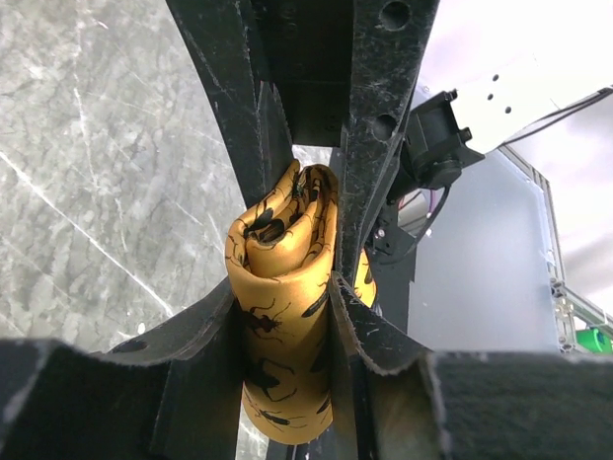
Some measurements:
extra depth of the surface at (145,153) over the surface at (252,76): 235 mm.
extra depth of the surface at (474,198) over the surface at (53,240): 397 mm.
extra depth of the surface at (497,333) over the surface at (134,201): 252 mm.
